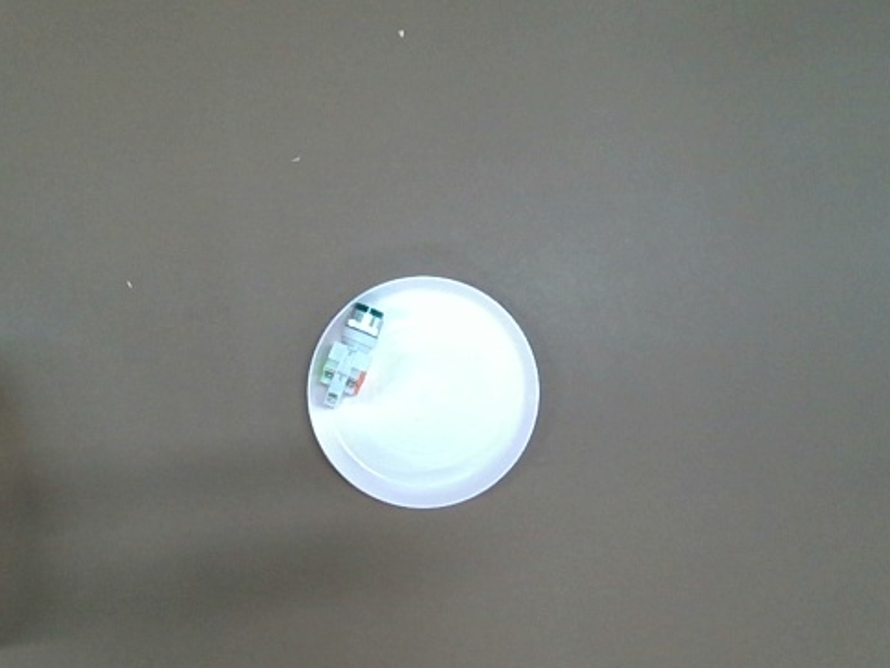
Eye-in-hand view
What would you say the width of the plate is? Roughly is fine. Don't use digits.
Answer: One hundred eighty-five millimetres
